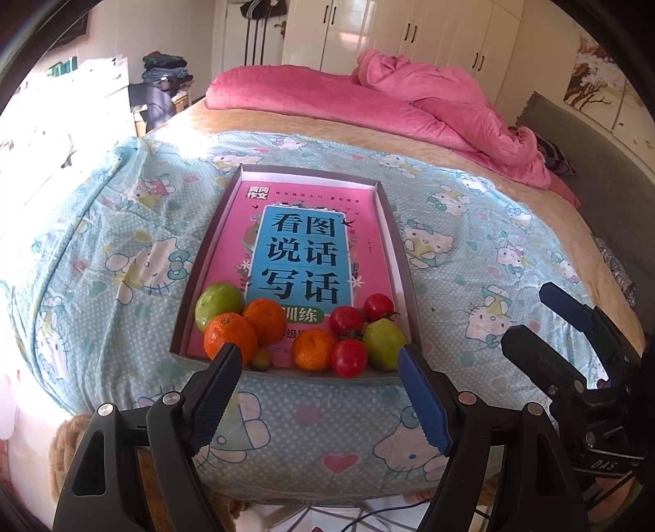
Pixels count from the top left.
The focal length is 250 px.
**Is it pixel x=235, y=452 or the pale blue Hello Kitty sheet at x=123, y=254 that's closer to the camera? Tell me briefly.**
It's pixel x=235, y=452.

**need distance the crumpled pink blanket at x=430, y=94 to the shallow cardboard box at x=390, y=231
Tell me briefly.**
That's roughly 793 mm.

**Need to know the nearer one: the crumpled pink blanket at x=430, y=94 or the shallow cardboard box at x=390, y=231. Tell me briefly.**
It looks like the shallow cardboard box is nearer.

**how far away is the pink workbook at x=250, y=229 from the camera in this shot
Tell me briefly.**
The depth is 309 mm.

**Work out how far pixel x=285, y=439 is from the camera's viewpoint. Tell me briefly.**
Pixel x=285, y=439 sits about 181 mm away.

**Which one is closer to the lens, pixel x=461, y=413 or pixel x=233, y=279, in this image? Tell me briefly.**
That would be pixel x=461, y=413.

